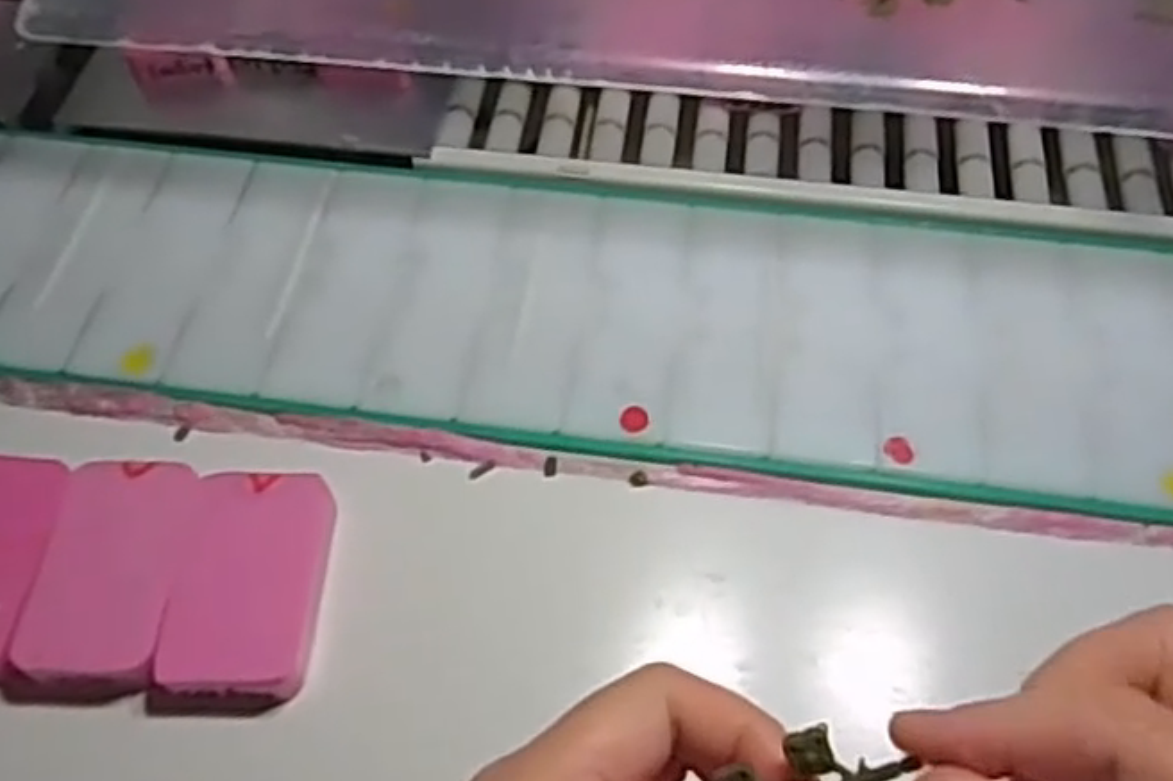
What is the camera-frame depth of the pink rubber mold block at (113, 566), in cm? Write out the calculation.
Edges: (128, 461), (68, 698)
Physical span parallel to the image plane ≈ 8.2 cm
Span in the image = √((128 − 68)² + (698 − 461)²) = 244 px
Focal length ≈ 1110 px
Depth = focal length × physical span / span in the image = 1110 × 8.2 / 244 = 37.3 cm
